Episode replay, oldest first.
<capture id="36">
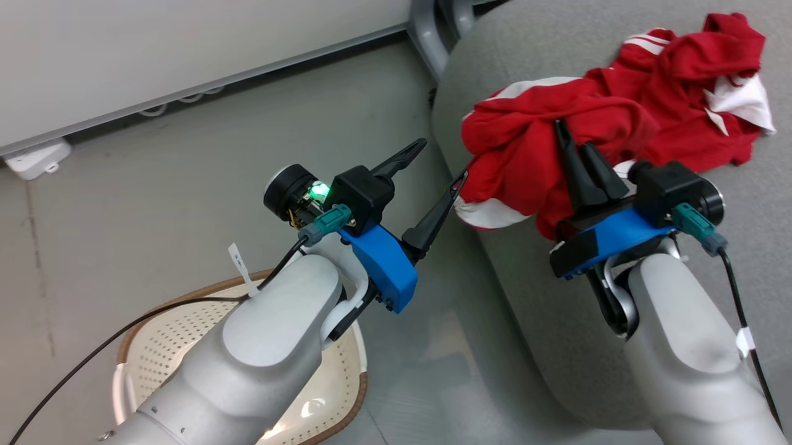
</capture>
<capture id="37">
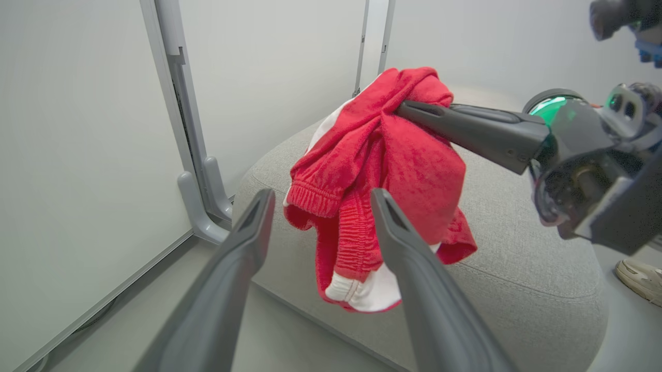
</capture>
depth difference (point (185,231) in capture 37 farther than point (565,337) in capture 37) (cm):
39.5
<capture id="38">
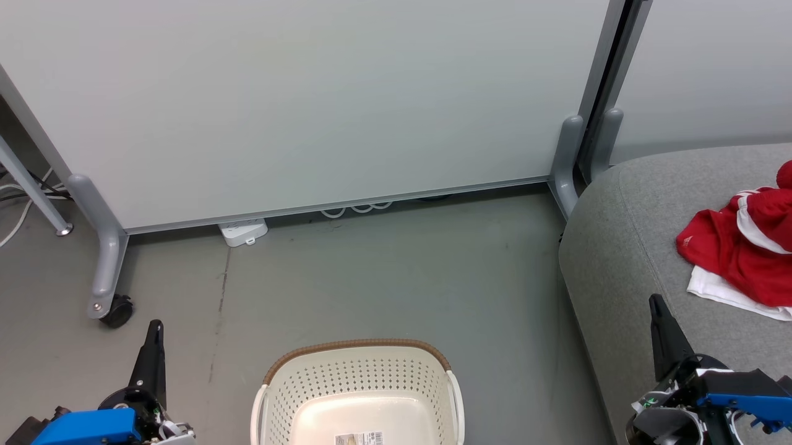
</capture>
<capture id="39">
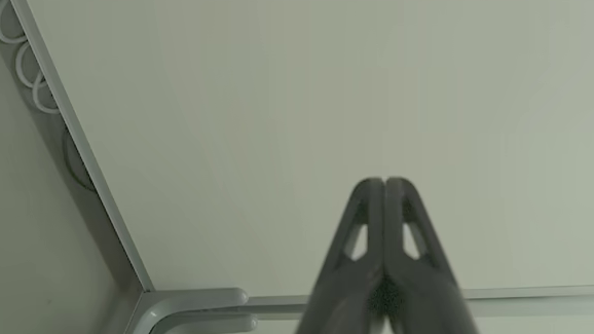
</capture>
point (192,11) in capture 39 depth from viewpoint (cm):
64.8
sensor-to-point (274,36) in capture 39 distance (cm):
64.9
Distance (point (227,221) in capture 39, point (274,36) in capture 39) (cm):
32.8
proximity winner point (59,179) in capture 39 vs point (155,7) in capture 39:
point (155,7) in capture 39
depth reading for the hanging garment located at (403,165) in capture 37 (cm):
14.2
